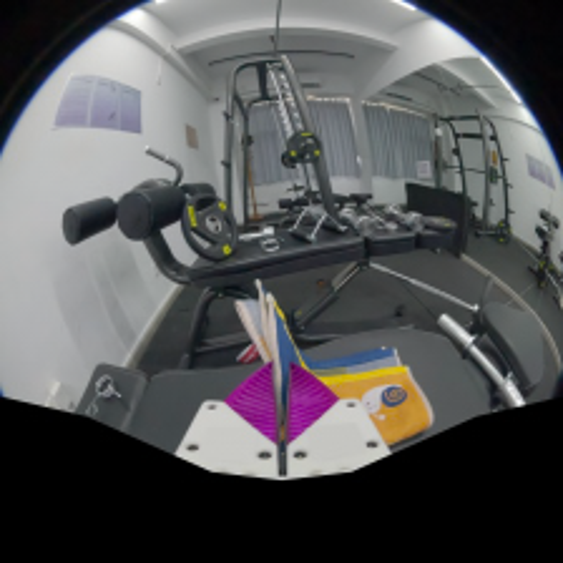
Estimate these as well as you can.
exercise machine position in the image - (157,217)
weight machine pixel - (305,147)
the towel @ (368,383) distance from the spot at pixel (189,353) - 99.5 cm
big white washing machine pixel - not found
